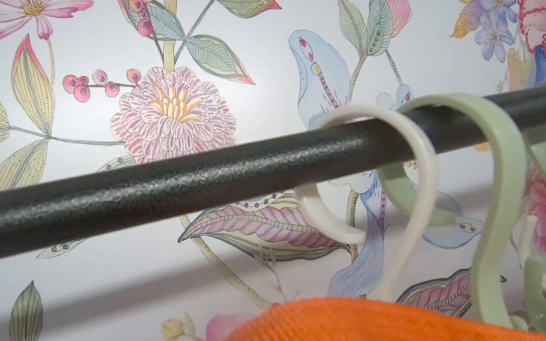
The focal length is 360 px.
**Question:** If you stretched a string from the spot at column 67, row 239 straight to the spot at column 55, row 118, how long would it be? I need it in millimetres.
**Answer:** 204 millimeters

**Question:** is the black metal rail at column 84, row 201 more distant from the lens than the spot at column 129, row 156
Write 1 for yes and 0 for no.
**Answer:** 0

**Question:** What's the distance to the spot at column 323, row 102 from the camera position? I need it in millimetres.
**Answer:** 353 millimeters

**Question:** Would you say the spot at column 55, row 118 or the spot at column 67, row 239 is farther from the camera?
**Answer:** the spot at column 55, row 118

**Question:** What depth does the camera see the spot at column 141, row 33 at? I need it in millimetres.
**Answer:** 284 millimeters

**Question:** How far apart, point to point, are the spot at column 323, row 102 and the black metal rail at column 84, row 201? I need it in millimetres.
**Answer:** 290 millimeters

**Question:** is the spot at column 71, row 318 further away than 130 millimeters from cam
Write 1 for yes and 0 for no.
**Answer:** 1

